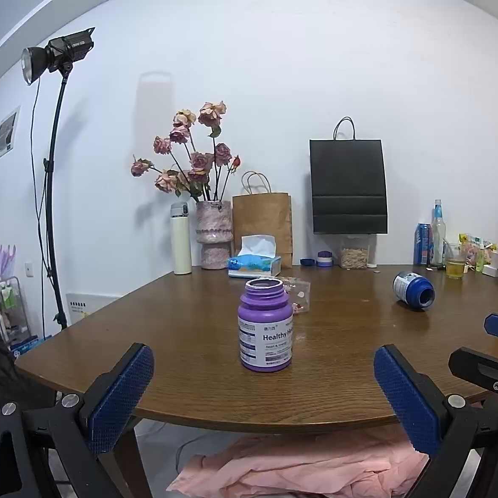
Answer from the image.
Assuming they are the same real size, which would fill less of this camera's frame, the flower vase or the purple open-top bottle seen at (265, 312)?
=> the flower vase
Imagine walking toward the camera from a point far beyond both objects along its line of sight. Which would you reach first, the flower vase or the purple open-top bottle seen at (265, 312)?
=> the flower vase
